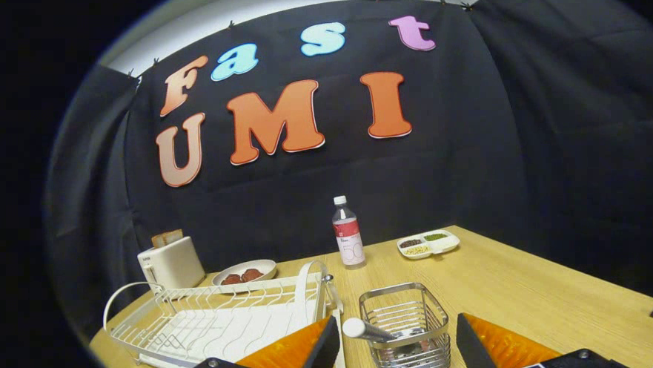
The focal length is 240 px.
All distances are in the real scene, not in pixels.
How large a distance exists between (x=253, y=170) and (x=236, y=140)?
0.489ft

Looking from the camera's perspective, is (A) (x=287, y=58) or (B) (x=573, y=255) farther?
(A) (x=287, y=58)

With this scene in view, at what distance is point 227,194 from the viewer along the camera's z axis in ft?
2.754

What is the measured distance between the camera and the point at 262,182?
0.826 meters

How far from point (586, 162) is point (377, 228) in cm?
80.2

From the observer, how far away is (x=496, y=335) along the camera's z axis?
0.250 feet

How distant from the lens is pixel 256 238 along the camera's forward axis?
81.9cm

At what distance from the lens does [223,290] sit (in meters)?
0.417

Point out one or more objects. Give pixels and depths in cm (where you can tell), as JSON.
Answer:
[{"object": "bottle", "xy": [347, 233], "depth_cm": 53.8}, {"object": "toaster", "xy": [170, 263]}, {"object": "light wood table", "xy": [504, 292], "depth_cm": 24.9}, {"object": "wire basket", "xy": [406, 344]}, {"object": "white dish rack", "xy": [222, 318], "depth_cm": 37.6}, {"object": "divided snack tray", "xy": [428, 243], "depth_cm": 52.8}]

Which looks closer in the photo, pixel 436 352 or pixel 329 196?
pixel 436 352

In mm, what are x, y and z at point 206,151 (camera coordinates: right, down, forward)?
(-474, -157, 858)

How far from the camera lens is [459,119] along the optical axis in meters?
0.773

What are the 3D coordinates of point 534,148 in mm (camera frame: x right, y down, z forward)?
(774, -204, 681)

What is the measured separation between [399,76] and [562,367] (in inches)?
38.02

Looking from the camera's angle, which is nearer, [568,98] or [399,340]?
[399,340]

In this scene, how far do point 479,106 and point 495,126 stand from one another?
11.0 cm

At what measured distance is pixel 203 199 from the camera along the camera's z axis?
0.851 m

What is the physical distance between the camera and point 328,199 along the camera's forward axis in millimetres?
799
